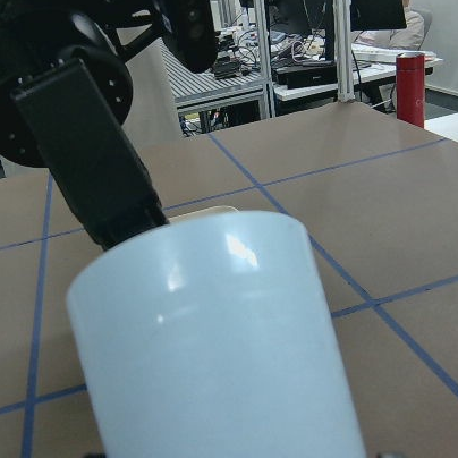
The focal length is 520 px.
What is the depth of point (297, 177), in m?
0.994
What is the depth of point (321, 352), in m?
0.176
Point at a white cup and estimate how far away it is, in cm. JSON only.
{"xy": [201, 319], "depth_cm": 16.4}
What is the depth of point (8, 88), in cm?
26.5
